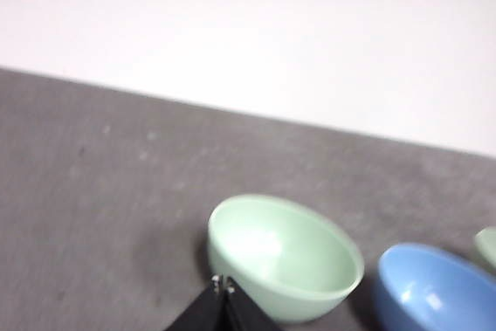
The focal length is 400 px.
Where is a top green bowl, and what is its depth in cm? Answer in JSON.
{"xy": [297, 264], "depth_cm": 38.9}
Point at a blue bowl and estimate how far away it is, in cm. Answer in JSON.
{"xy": [435, 299], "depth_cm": 39.6}
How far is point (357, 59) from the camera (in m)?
0.80
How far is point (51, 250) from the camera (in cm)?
34.2
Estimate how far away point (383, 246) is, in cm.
51.0
